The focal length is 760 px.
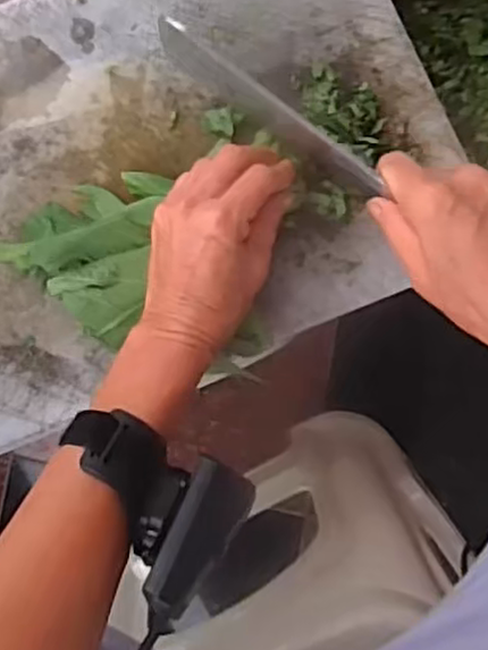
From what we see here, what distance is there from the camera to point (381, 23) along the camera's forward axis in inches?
18.36

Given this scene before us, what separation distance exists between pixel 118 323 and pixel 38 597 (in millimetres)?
171

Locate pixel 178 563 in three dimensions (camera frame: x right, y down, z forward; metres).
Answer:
(-0.032, 0.108, 0.383)

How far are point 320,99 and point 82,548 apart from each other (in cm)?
28.6

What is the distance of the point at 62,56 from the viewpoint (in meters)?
0.474

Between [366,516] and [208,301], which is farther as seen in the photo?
[366,516]

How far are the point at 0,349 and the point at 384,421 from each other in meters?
0.451

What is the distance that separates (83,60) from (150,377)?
0.220 meters

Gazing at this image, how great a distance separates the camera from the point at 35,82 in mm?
481

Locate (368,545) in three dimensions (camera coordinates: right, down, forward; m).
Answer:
(0.085, 0.150, 0.590)

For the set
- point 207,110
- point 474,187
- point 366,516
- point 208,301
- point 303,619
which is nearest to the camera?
point 474,187

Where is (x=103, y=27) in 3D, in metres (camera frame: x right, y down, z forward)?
(-0.093, -0.198, 0.474)

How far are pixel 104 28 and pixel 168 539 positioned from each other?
0.314m

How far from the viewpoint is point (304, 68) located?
469 mm

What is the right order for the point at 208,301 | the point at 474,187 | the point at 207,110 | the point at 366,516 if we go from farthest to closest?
1. the point at 366,516
2. the point at 207,110
3. the point at 208,301
4. the point at 474,187

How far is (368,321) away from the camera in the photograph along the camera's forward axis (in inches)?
31.94

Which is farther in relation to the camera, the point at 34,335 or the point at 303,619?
the point at 303,619

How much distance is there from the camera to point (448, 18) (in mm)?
703

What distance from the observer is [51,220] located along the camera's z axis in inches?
19.01

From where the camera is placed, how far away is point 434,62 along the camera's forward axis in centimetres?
69.2

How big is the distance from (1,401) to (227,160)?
22.1 centimetres

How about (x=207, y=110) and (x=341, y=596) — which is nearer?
(x=207, y=110)

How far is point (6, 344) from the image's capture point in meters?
0.494
